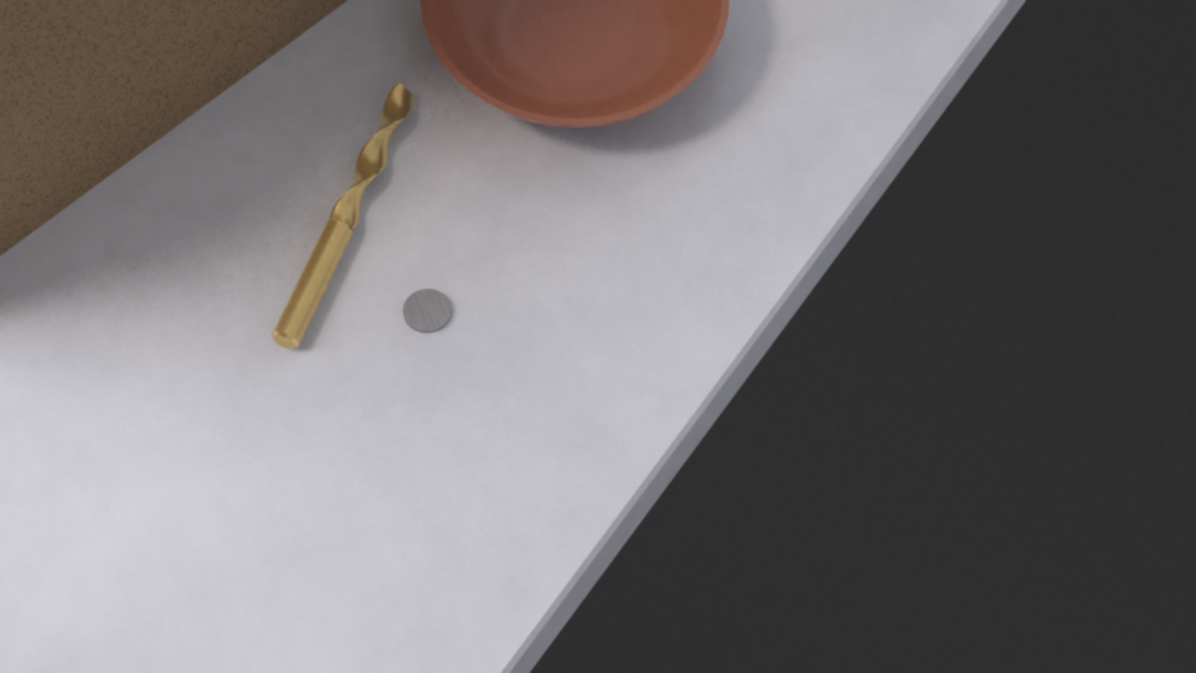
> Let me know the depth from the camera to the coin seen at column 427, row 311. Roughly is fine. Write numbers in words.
Nine hundred thirty-two millimetres
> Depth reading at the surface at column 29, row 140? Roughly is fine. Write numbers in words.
Nine hundred six millimetres
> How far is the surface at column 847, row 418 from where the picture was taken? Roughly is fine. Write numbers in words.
One thousand nine hundred eight millimetres
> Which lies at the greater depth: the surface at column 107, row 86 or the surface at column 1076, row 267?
The surface at column 1076, row 267
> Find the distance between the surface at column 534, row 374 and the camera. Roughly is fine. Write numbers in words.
Nine hundred twenty-three millimetres
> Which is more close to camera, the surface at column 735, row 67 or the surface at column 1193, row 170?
The surface at column 735, row 67
